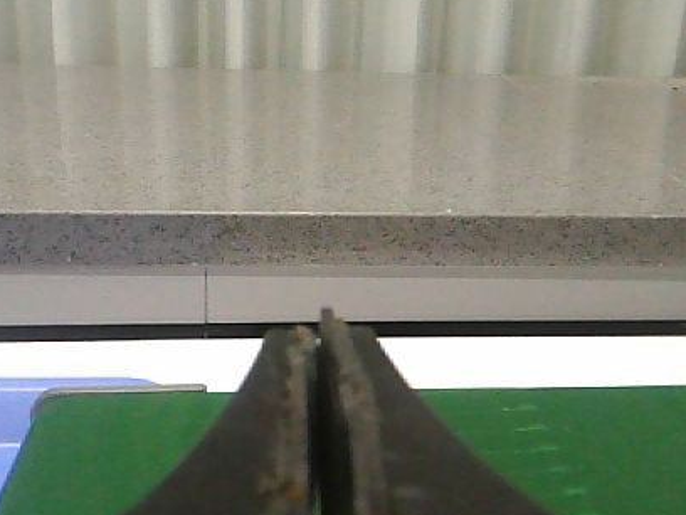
Of the point at (268,49) and the green belt near (648,482), the one sitting further away is the point at (268,49).
Looking through the camera, the point at (42,254) is about 56 centimeters away.
The green belt near (648,482) and the point at (163,10) sit about 84 centimeters from each other.
Depth-wise, of the point at (232,197) and the point at (163,10), the nearer is the point at (232,197).
Comparing the point at (7,451) with the point at (37,290), the nearer to the camera is the point at (7,451).
The point at (626,278) lies at roughly 62 centimeters from the camera.
